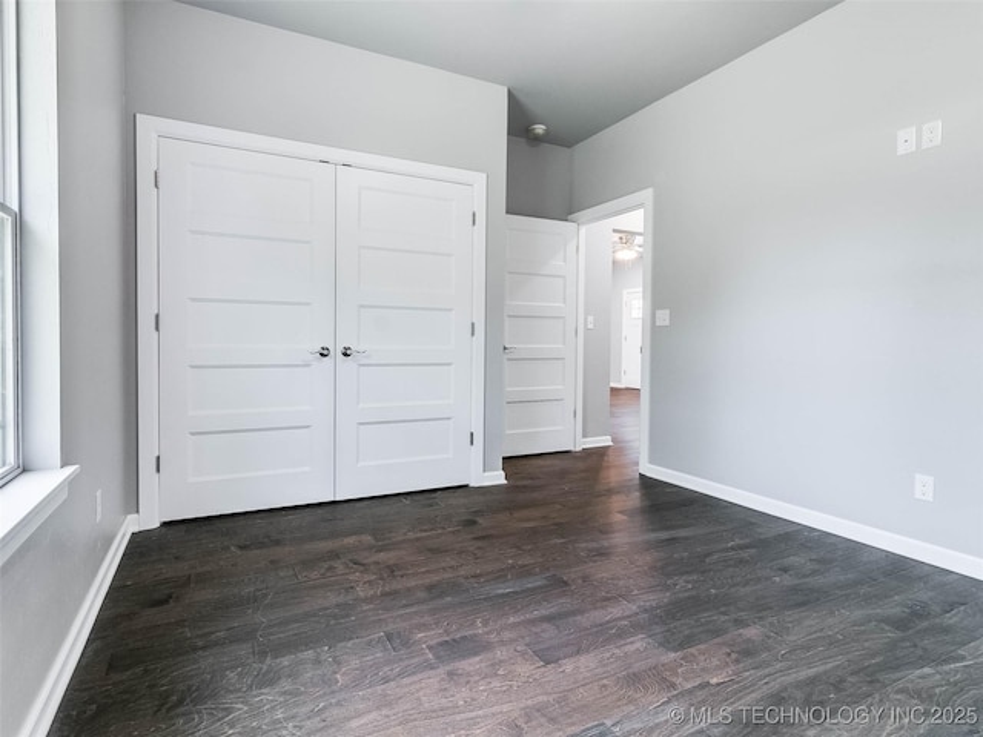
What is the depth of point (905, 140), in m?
2.484
